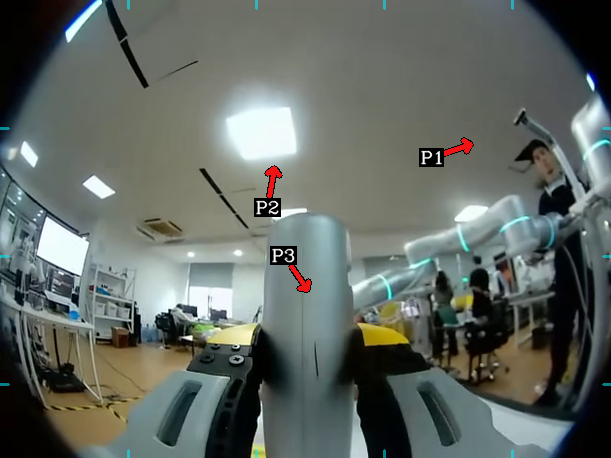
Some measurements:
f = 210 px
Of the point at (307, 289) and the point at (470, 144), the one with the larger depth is the point at (470, 144).
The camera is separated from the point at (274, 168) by 2.37 m.
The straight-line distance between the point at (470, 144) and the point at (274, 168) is 2.50 m.
